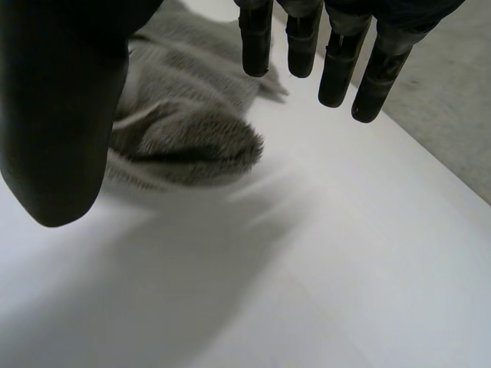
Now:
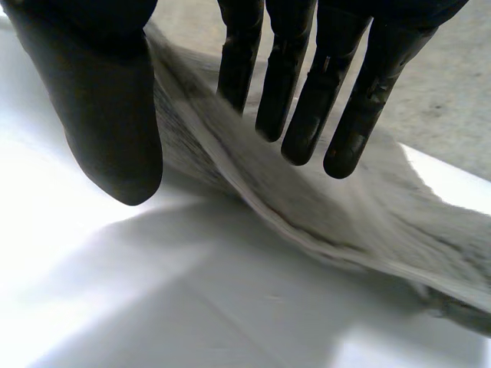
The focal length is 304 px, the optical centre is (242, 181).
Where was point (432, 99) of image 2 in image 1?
[411, 74]
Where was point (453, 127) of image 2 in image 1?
[418, 102]
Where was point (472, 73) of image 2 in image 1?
[448, 59]
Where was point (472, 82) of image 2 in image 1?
[445, 67]
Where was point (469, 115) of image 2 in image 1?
[433, 95]
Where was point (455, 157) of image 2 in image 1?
[412, 127]
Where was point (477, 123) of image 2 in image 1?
[437, 103]
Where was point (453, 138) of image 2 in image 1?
[415, 111]
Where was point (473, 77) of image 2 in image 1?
[448, 63]
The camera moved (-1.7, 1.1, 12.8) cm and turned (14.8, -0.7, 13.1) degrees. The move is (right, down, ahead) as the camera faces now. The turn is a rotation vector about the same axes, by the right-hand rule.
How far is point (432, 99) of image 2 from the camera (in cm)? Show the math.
Match in image 1: (411, 74)
Lens distortion: small
Without the rotation = (411, 74) rotated by (-14.8, 0.7, -13.1) degrees = (386, 123)
Shift in x = 386 − 432 = -46 px
Pixels from centre = 386 − 242 = 144 px
Depth = (focal length × move right − pixels from centre × move ahead) / shift = (304 × (-1.7) − 144 × 12.8) / (-46) = (-516.8 − 1843.2) / (-46) = -2360 / (-46) = 51.3 cm
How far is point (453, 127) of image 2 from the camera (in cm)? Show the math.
Match in image 1: (418, 102)
Lens distortion: small
Without the rotation = (418, 102) rotated by (-14.8, 0.7, -13.1) degrees = (402, 145)
Shift in x = 402 − 453 = -51 px
Pixels from centre = 402 − 242 = 160 px
Depth = (focal length × move right − pixels from centre × move ahead) / shift = (304 × (-1.7) − 160 × 12.8) / (-51) = (-516.8 − 2048) / (-51) = -2564.8 / (-51) = 50.3 cm
